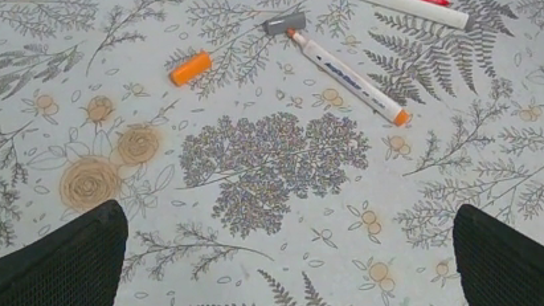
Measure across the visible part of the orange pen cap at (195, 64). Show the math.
Actual size ~ 3.2 cm
Opposite edges: (172, 81), (209, 56)
Size in the image = sqrt((209 - 172)**2 + (81 - 56)**2) = 45 px
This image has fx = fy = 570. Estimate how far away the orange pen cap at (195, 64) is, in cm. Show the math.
Distance = focal length * actual size / size in the image = 570 * 3.2 / 45 = 40.5 cm
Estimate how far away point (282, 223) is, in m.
0.378
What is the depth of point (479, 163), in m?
0.410
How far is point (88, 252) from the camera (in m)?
0.121
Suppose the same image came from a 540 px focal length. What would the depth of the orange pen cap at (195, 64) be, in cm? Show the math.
Distance = focal length * actual size / size in the image = 540 * 3.2 / 45 = 38.4 cm
